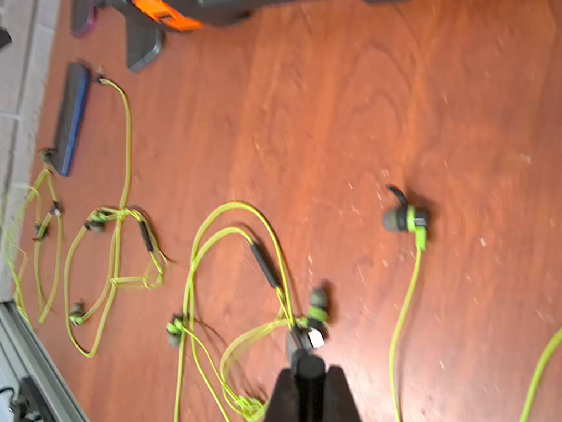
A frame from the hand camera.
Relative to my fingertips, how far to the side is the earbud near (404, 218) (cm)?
The sideways correction needed to align the end effector with the earbud near (404, 218) is 4.7cm to the right.
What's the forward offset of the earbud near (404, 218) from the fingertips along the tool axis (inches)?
The approach depth from the fingertips to the earbud near (404, 218) is about 4.2in.
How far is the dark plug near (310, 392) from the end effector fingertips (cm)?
Straight-line range from the fingertips to the dark plug near (310, 392): 1.4cm.
